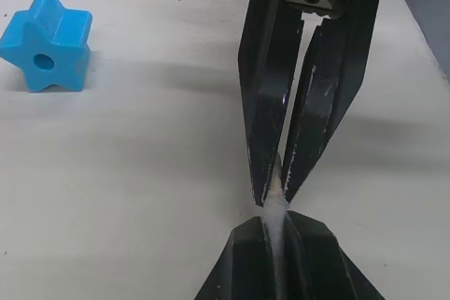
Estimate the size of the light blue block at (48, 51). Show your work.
Real size: about 3.9 cm
Edges: (27, 87), (73, 9)
Size in the image = sqrt((73 - 27)^2 + (87 - 9)^2) = 91 px
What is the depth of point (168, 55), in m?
0.18
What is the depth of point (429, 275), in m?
0.11
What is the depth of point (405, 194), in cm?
13.4
